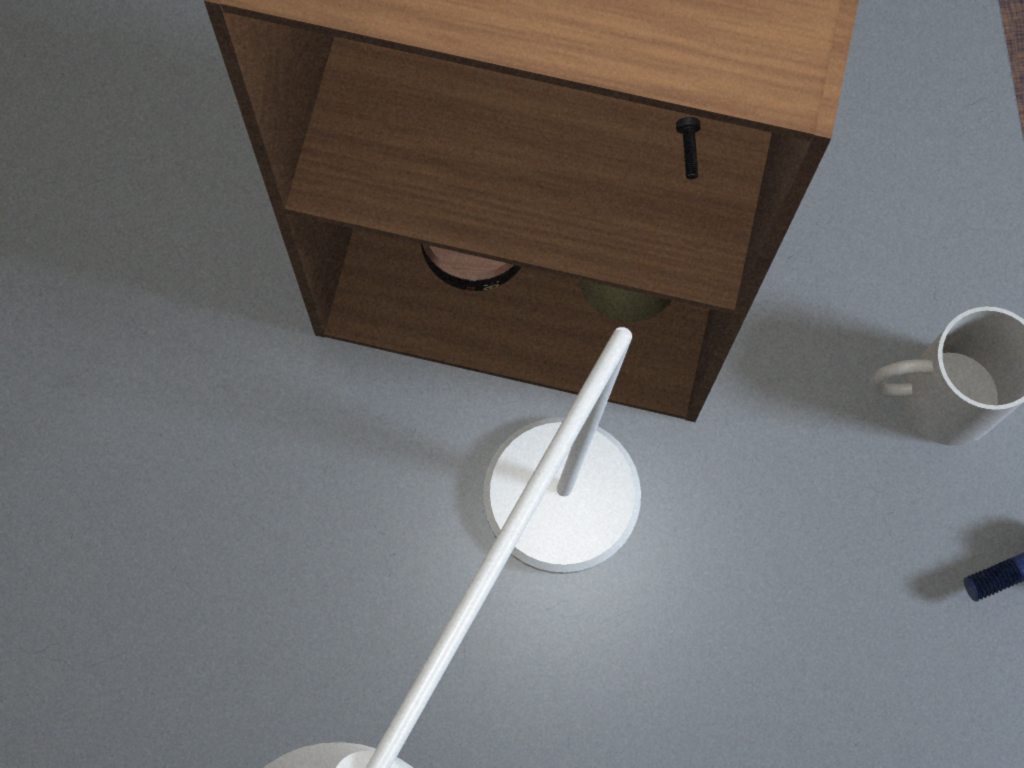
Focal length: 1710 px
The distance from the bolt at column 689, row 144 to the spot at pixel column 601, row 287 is 22 centimetres.
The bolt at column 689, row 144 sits 106 centimetres from the camera.
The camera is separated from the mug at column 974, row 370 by 131 centimetres.
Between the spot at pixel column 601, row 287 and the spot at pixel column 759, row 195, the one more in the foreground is the spot at pixel column 759, row 195.
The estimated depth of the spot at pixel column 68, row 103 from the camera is 137 centimetres.
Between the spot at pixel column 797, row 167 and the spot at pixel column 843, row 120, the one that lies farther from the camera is the spot at pixel column 843, row 120.
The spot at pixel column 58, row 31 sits 138 centimetres from the camera.
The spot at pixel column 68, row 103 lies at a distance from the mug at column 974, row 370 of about 74 centimetres.
